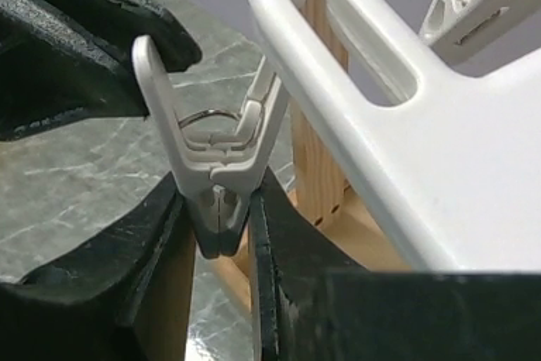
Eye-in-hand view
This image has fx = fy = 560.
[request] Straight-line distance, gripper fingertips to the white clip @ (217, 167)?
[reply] 3.8 cm
